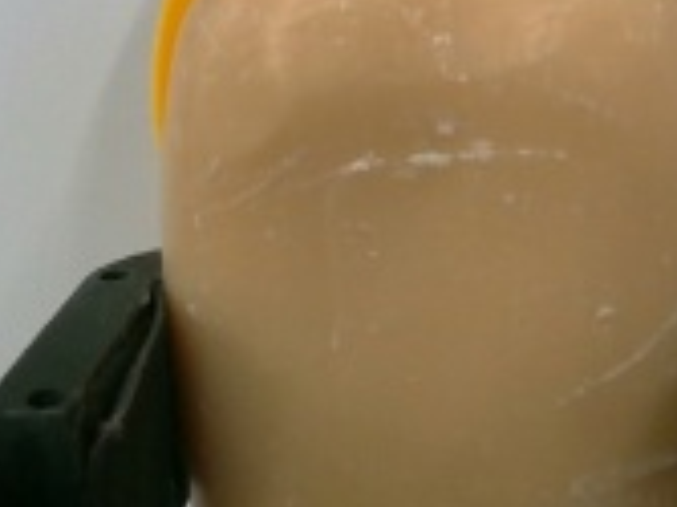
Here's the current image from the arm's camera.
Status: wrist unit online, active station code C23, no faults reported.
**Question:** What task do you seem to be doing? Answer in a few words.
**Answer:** Grasping a scuffed tan object

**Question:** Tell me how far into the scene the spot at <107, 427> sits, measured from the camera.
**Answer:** Depth: 2.9 inches.

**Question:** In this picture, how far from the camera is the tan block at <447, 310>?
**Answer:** Approximately 3.0 inches.

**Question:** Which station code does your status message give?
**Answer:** Station code C23

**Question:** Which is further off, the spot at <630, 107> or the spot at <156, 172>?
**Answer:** That would be the spot at <156, 172>.

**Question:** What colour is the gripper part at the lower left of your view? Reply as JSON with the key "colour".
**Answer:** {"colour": "black"}

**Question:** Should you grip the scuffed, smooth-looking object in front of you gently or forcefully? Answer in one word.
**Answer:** Gently

